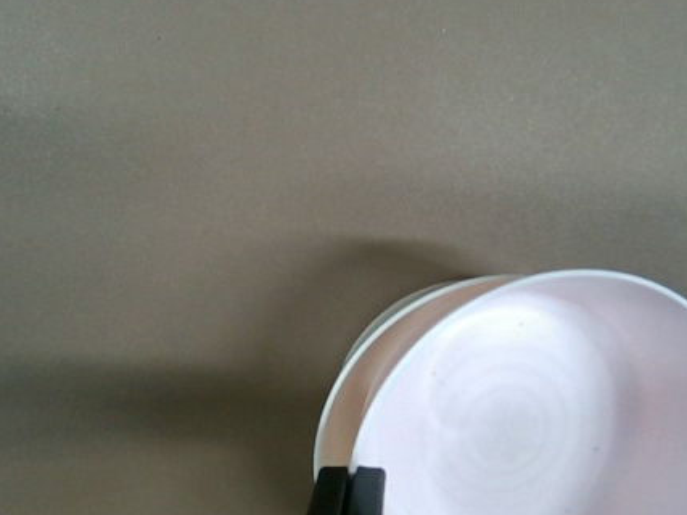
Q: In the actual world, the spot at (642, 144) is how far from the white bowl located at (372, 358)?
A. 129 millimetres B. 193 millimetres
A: A. 129 millimetres
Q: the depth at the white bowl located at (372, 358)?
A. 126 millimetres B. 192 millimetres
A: B. 192 millimetres
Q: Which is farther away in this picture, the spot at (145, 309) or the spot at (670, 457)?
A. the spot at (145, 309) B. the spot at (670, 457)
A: A. the spot at (145, 309)
